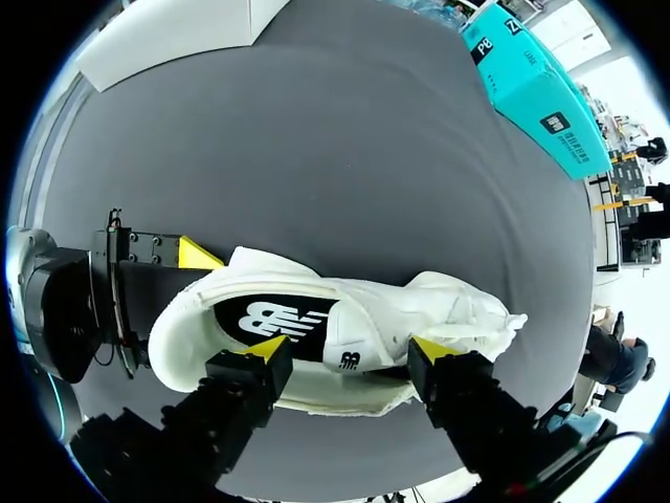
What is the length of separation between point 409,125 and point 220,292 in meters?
0.246

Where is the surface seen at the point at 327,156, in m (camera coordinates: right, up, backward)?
(-0.022, 0.096, -0.192)

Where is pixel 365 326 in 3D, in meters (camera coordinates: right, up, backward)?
(0.008, -0.035, -0.109)

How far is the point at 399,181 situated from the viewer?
0.208 meters

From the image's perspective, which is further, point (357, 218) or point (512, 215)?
point (512, 215)

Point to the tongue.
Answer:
(356, 339)

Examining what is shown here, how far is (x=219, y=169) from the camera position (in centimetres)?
16.9

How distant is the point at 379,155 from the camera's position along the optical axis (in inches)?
8.04

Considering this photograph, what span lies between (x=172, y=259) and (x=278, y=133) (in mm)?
150

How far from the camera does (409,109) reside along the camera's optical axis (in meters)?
0.215

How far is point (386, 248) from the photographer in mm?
204

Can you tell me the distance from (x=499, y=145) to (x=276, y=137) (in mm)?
319

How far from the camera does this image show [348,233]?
196 mm

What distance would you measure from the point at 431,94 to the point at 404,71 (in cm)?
5.1

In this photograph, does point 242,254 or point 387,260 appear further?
point 387,260

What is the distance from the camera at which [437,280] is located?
0.196 meters

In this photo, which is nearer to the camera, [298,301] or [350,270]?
[298,301]

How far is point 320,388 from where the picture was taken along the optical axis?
12.9 cm
